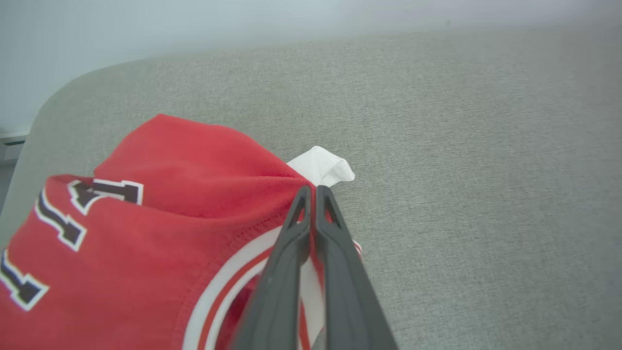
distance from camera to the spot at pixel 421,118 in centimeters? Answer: 21.3
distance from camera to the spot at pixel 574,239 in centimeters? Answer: 17.0
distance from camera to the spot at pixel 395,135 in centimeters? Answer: 20.5
